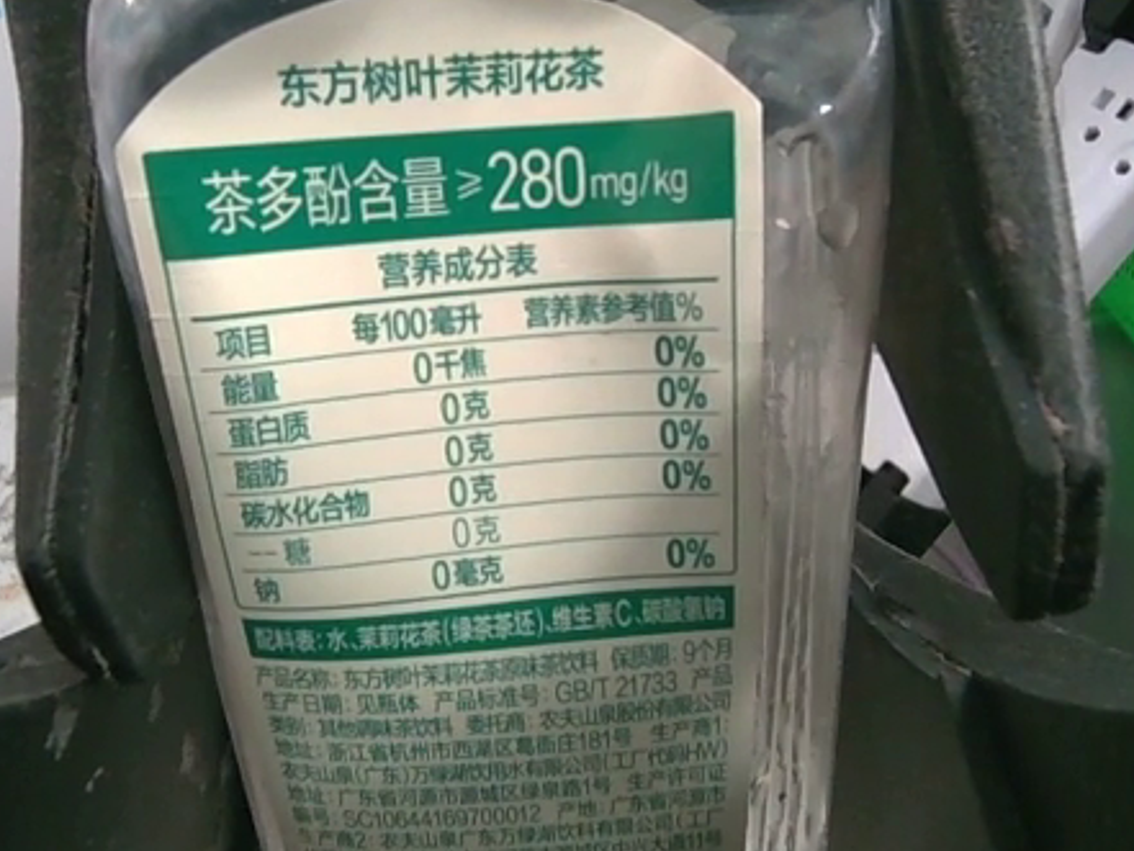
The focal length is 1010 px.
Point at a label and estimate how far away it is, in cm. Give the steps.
Position in the image: (443, 217)
Edge pixels: (186, 471), (759, 471)
Apparent size = 759 − 186 = 573 px
Real size ≈ 4.1 cm
Depth = focal length × real size / apparent size = 1010 × 4.1 / 573 = 7.2 cm
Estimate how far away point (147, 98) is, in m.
0.065
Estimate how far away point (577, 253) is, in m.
0.068
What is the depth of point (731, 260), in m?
0.069
